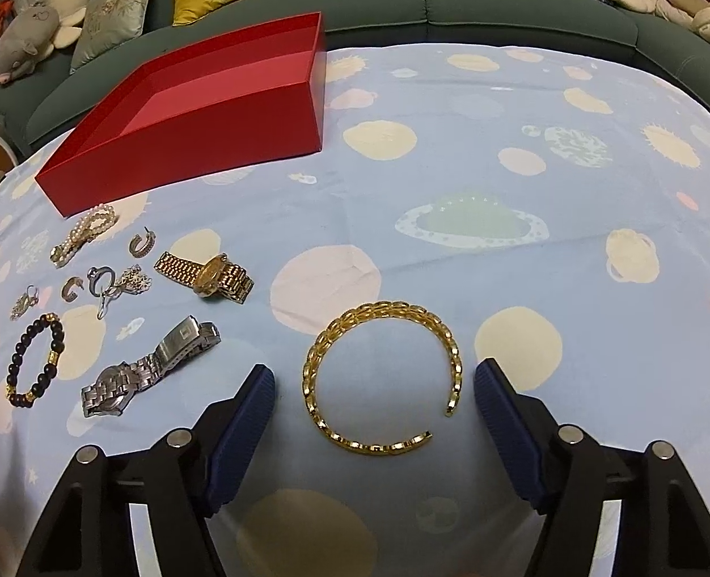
1. What's the distance to pixel (332, 150) from the camera position? Report lengths in centimeters.
20.6
2. Depth ordering question: pixel (130, 359) in front of pixel (200, 260) relative to the camera? Return a boolean.
true
3. how far is it pixel (130, 359) to pixel (156, 12)
Report lengths in centimeters.
148.2
4. State how much farther from the camera pixel (156, 12) is than pixel (329, 419). Report lengths in centimeters.
75.2
5. I want to know how far pixel (430, 538) is from the camera. Report lengths in centimeters.
8.9
6. For this image, determine the depth of pixel (440, 555). Report lengths in centimeters.
8.5
